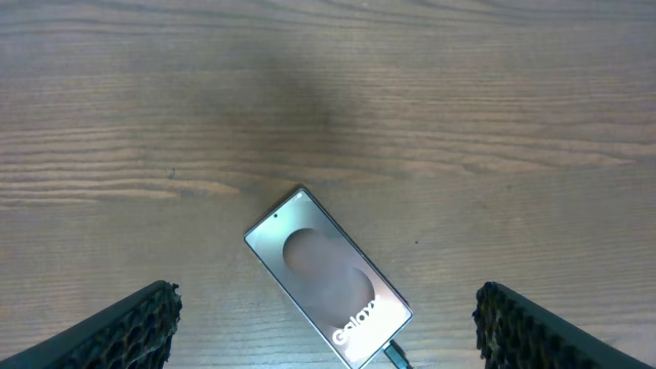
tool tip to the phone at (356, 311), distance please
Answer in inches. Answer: approx 9.1 inches
